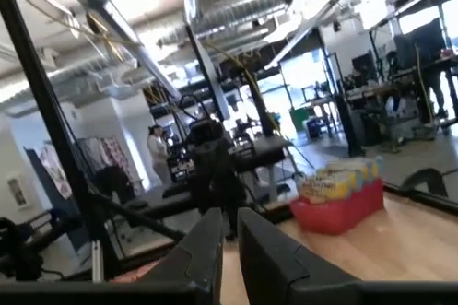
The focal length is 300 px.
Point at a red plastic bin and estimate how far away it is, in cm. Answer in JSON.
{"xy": [330, 217], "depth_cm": 59.8}
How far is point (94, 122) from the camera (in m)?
4.884
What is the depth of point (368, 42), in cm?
481.0
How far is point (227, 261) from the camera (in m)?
0.652
